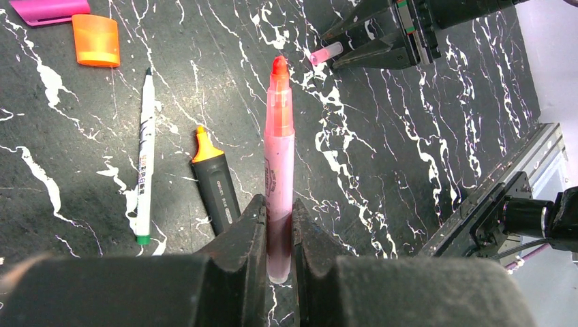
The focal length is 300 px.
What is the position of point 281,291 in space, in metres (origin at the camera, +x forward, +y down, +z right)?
(0.289, 0.123, -0.003)

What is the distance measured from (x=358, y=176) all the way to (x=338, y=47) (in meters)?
0.145

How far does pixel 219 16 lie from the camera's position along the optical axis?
259 millimetres

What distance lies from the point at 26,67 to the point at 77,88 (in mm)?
29

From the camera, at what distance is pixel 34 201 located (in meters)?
0.194

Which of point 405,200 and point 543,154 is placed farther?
point 543,154

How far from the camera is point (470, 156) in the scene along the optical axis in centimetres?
46.4

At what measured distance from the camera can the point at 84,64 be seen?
20.4cm

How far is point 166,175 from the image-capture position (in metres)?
0.236

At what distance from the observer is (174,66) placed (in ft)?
0.788

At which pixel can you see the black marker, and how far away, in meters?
[217, 194], 0.244 meters

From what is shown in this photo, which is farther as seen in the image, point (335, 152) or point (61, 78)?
point (335, 152)

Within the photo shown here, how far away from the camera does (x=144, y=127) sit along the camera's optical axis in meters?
0.222

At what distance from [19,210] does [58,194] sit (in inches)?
0.89

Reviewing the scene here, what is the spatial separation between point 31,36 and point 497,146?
2.053 ft

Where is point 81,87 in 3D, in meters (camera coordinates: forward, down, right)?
(0.208, -0.056, -0.144)

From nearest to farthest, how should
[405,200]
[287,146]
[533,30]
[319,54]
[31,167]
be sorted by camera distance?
[287,146] → [31,167] → [319,54] → [405,200] → [533,30]

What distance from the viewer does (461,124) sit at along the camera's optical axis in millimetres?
451
